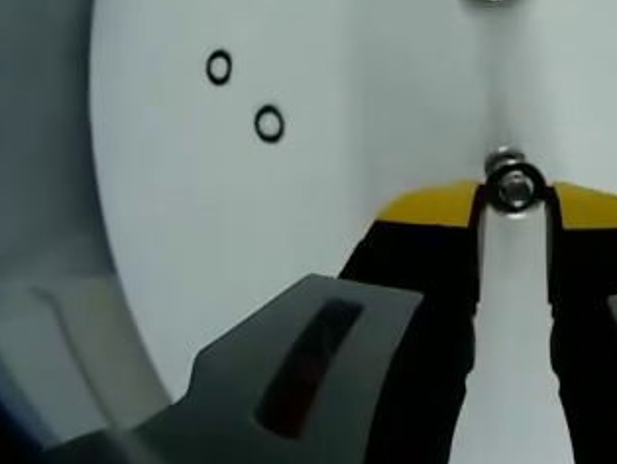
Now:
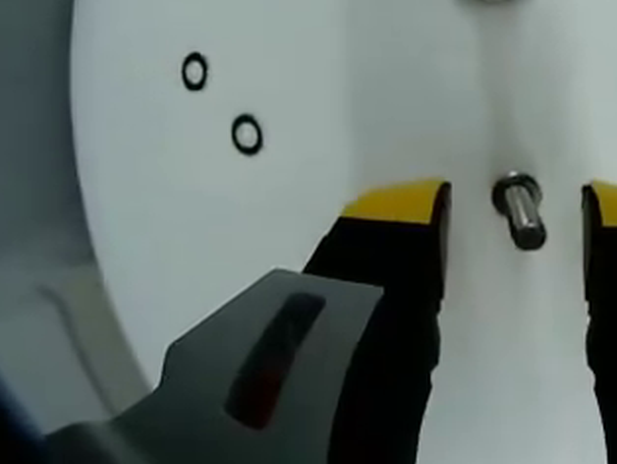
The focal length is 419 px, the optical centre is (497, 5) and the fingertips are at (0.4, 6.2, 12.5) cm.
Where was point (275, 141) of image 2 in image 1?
[295, 130]
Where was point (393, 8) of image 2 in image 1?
[405, 11]
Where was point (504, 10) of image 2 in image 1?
[503, 12]
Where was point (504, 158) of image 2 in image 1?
[499, 147]
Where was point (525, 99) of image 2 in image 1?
[520, 92]
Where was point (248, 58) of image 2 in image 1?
[268, 54]
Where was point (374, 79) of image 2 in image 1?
[385, 75]
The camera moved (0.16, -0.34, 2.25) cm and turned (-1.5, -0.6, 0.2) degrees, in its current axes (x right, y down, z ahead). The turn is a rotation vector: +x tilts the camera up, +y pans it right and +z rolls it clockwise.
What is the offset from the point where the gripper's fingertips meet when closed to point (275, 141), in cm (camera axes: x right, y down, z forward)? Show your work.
Match in image 1: (295, 130)
Lens distortion: too large to triangulate
Estimated depth ≈ 15.4 cm
Right of the camera ≈ -9.5 cm
Down from the camera ≈ 5.8 cm
Offset = (right, down, depth) - fingertips = (-9.5, 5.8, 15.4) - (0.4, 6.2, 12.5) = (-9.9, -0.4, 2.9) cm
Between the fingers? no
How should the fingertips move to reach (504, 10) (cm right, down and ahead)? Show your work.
Match in image 1: (503, 12)
Lens distortion: small
Corrected for the turn = (503, 12) rotated by (1.5, 0.6, -0.2) degrees = (507, 1)
Disparity in y = 1 - 10 = -9 px, too small to triangulate
Estimated depth ≈ 17.1 cm
Right of the camera = (x - centre x) × depth / focal length = (504 - 497) × 17.1 / 419 = 0.3 cm
Down from the camera = (y - centre y) × depth / focal length = (10 - 5) × 17.1 / 419 = 0.2 cm
Offset = (right, down, depth) - fingertips = (0.3, 0.2, 17.1) - (0.4, 6.2, 12.5) = (-0.1, -6.0, 4.6) cm
Between the fingers? no
